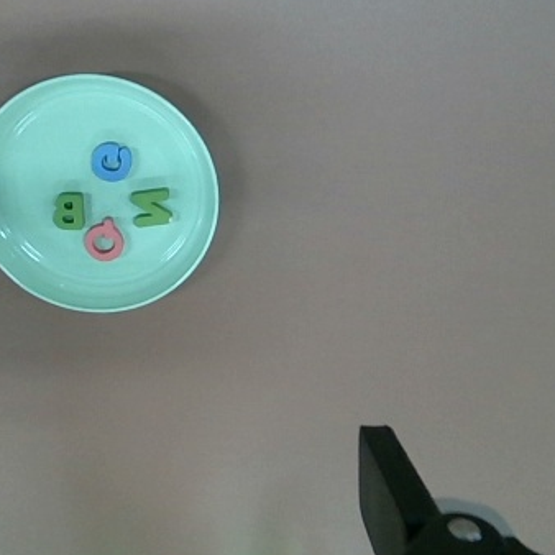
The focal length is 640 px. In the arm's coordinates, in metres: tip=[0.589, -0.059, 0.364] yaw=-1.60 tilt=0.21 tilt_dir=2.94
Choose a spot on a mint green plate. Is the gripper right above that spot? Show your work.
Mint green plate: at (91, 176)
Going straight down, the gripper lands at: (211, 138)
Offset right in the picture ~ -0.099 m
Offset up in the picture ~ -0.031 m
Picture right, in the arm's axes = (cos(yaw), sin(yaw)) = (cos(-1.60), sin(-1.60)) = (-0.029, -1.000)
Picture up, in the arm's axes = (-sin(yaw), cos(yaw)) = (1.000, -0.029)
Move = offset right * picture right + offset up * picture up = -0.099 * (-0.029, -1.000) + (-0.031) * (1.000, -0.029) = (-0.028, 0.100) m
New position = tip + move = (0.589, -0.059) + (-0.028, 0.100) = (0.561, 0.041) m
Length of the move = sqrt((-0.028)**2 + 0.100**2) = 0.104 m
Lined up (within 0.02 m)? 0.104 >= 0.02, so no
